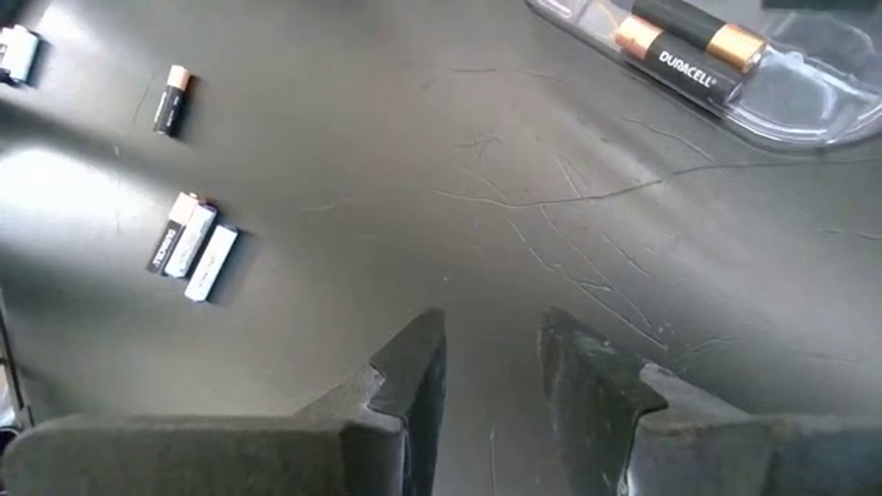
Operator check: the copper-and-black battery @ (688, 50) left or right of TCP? right
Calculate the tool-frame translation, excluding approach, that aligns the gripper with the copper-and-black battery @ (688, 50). right by 2.7 inches; up by 2.6 inches
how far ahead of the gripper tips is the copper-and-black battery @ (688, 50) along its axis ~2.4 inches
